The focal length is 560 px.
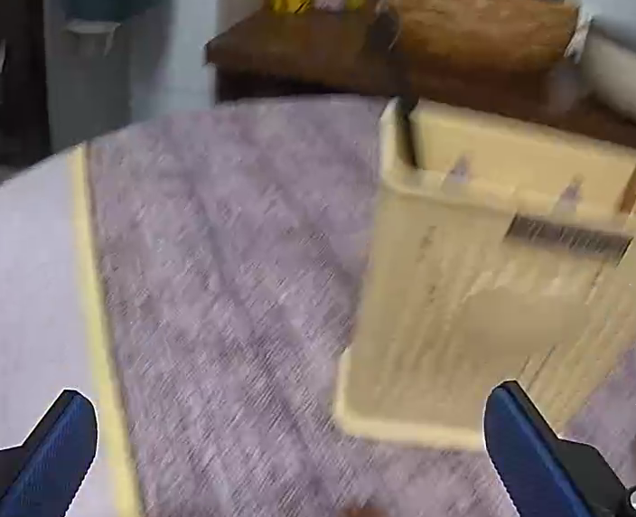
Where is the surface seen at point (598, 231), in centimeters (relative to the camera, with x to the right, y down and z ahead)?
(10.7, -0.9, 19.2)

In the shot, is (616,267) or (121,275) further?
(121,275)

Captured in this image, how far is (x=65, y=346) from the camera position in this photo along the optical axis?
300 mm

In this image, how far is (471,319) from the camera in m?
0.227

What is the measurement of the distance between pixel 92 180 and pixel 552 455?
0.434m

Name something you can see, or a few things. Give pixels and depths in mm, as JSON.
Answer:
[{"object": "black chopstick", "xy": [406, 122], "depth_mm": 242}, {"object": "cream-yellow utensil holder", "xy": [514, 294], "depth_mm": 216}]

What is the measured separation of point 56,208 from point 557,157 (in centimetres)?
35.6

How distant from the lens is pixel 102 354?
11.83 inches

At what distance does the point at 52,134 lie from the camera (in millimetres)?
733

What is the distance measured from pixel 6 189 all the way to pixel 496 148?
0.381m

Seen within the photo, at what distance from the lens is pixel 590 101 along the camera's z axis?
811mm

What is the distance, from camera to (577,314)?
0.219m

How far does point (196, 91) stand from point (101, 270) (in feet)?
2.104

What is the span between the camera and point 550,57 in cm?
79.8

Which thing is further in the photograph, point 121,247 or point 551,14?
point 551,14

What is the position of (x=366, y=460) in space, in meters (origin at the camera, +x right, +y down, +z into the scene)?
(0.026, 0.104, 0.273)

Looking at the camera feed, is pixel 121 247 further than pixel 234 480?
Yes

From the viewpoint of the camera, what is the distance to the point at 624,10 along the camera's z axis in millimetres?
1000
